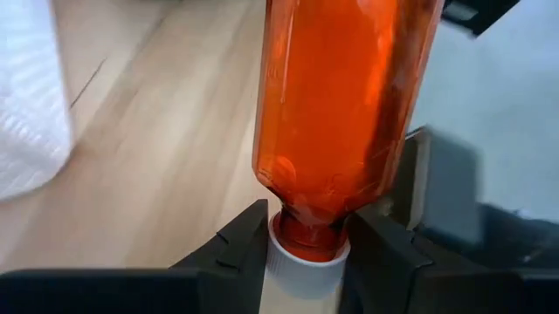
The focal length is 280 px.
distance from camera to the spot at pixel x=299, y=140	8 centimetres
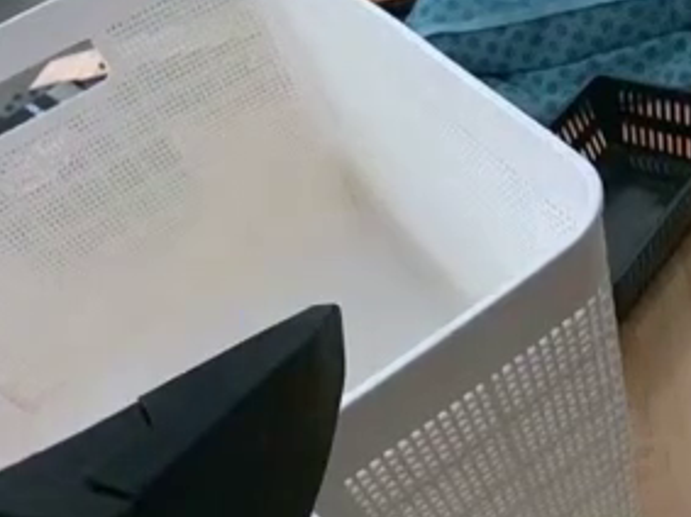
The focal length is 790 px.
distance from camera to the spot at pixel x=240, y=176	53 centimetres
